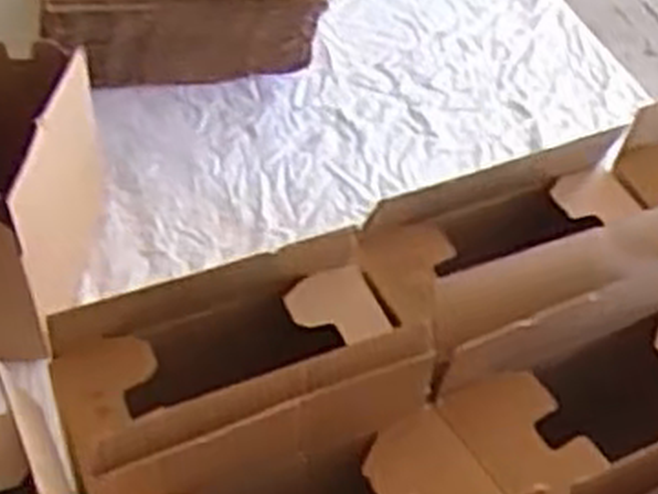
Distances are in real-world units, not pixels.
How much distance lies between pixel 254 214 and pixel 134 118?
217mm

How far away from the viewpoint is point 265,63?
4.124ft

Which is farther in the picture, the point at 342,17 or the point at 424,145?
the point at 342,17

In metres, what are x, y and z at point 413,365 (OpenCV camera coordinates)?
(0.053, 0.074, 0.685)

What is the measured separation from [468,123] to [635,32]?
1.685 meters

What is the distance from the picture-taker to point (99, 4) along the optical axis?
1.137m

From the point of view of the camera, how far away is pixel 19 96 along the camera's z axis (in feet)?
3.178

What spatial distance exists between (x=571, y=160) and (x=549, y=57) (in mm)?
479

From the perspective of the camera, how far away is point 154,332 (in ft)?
2.523

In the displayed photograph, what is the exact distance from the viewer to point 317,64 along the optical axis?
126.3cm

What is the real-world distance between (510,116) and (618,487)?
0.654m

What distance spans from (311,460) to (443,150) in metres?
0.542

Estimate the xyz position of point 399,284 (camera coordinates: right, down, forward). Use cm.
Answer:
(5.3, 2.8, 81.8)

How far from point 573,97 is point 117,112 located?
516 mm

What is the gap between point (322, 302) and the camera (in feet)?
2.679

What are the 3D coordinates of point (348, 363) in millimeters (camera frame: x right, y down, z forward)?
(12, 73, 686)

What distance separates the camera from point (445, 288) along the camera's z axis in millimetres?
755

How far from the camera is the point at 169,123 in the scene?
3.938ft

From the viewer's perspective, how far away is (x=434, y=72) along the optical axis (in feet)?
4.174

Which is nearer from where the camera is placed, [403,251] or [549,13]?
[403,251]

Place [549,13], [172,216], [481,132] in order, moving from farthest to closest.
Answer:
[549,13]
[481,132]
[172,216]

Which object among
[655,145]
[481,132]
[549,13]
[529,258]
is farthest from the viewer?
[549,13]
